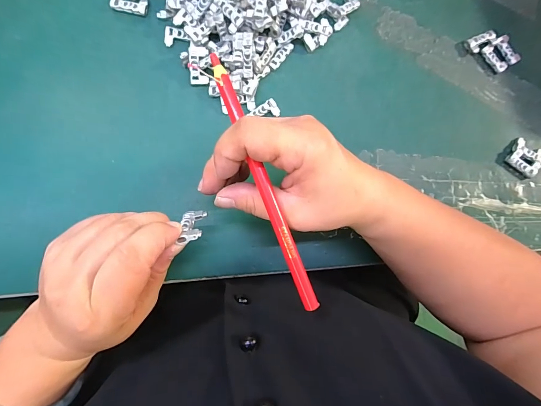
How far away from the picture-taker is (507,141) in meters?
0.32

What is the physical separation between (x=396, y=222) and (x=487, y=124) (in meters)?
0.19

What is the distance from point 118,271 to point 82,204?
0.13m

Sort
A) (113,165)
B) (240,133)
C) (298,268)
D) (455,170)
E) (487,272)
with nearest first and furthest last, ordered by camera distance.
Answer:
(240,133) → (298,268) → (487,272) → (113,165) → (455,170)

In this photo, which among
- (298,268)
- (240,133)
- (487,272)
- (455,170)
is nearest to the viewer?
(240,133)

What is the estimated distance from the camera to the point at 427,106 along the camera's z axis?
312 millimetres

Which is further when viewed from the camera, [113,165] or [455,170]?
[455,170]

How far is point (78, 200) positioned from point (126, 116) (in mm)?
82

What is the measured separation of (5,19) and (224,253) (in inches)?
10.89

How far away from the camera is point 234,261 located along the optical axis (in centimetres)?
27.7

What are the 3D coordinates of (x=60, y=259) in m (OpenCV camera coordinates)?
(-0.114, 0.031, 0.172)

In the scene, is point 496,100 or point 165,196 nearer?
point 165,196

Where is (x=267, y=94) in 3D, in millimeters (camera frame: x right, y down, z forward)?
(-3, -99, 291)

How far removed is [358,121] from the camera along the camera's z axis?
30.2 cm

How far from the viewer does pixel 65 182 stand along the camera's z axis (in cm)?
26.4

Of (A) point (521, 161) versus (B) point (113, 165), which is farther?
(A) point (521, 161)

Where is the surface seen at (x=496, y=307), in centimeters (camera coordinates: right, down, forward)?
(17.0, 7.9, 24.3)

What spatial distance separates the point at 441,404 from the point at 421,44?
307 mm

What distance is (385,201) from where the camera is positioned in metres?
0.21

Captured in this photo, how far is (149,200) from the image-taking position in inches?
10.71

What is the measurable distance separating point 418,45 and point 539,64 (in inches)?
5.10

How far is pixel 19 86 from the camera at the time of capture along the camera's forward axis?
27.0cm

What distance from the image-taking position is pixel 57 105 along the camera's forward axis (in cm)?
27.4
